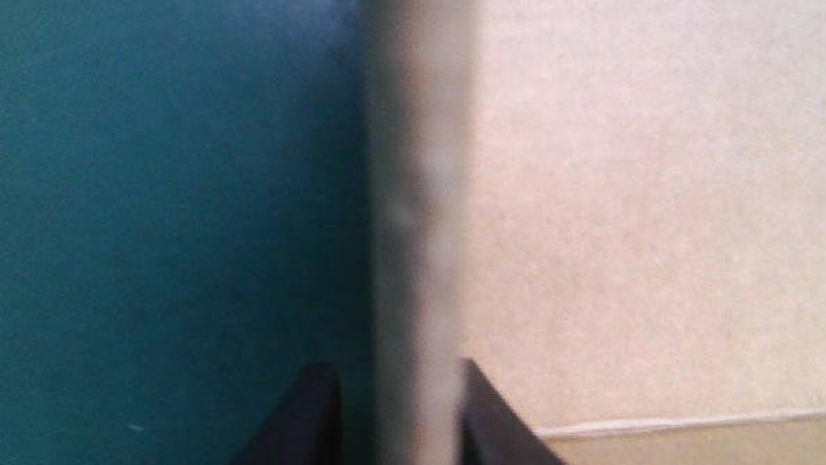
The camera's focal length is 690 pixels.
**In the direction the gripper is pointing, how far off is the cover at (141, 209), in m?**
0.05 m along the approach axis.

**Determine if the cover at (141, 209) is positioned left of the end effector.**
yes

